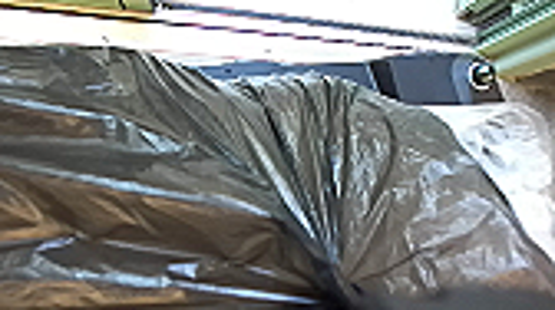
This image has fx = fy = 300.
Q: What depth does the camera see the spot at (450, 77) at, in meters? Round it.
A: That's 0.58 meters.
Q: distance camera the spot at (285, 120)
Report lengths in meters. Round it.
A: The spot at (285, 120) sits about 0.14 meters away.
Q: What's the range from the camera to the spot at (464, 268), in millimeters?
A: About 127 millimeters.
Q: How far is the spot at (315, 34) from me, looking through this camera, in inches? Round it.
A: I'd say 33 inches.
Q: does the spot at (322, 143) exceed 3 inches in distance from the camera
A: Yes.
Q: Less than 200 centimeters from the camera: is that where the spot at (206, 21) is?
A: Yes.
